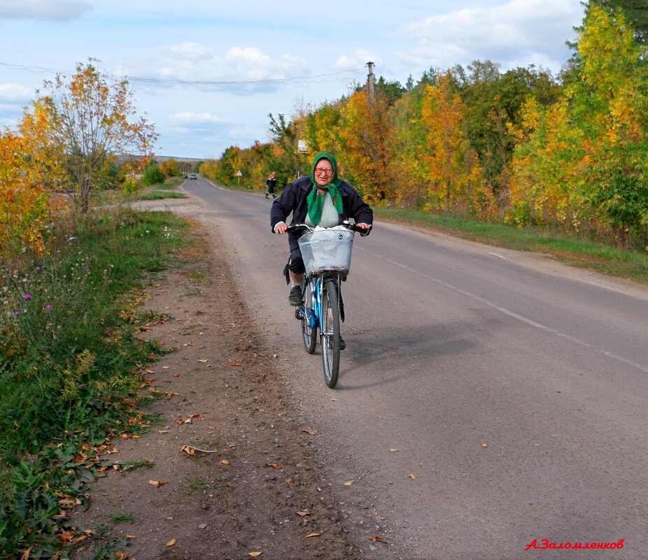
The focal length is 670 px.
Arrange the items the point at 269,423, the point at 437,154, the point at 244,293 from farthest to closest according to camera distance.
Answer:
the point at 437,154 → the point at 244,293 → the point at 269,423

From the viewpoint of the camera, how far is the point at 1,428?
4.98m

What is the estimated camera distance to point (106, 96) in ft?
58.8

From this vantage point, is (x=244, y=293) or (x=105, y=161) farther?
(x=105, y=161)

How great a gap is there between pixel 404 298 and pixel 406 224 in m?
15.6

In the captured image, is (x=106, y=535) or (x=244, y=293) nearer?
(x=106, y=535)

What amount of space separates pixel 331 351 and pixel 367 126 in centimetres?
3215

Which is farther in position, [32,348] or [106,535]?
[32,348]

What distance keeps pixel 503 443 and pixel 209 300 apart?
6.17 m

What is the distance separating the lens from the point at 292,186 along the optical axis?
6574 mm

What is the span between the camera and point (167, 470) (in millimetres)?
4398

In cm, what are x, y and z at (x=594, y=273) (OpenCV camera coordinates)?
(525, -12, 1304)

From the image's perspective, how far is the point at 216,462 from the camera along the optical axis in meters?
4.52

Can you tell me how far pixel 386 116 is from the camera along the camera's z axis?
3681 cm

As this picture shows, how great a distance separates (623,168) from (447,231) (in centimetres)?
678

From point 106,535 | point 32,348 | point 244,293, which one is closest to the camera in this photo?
point 106,535

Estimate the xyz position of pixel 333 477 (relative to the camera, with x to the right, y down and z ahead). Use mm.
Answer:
(60, 1252, 4258)

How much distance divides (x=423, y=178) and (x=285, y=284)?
2491 cm

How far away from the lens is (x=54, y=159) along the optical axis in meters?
15.7

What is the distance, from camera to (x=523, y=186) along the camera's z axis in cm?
2280

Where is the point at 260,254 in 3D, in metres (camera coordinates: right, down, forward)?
(-1.48, -0.61, 15.73)

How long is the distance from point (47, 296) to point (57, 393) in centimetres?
170

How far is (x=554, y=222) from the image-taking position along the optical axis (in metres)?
22.7
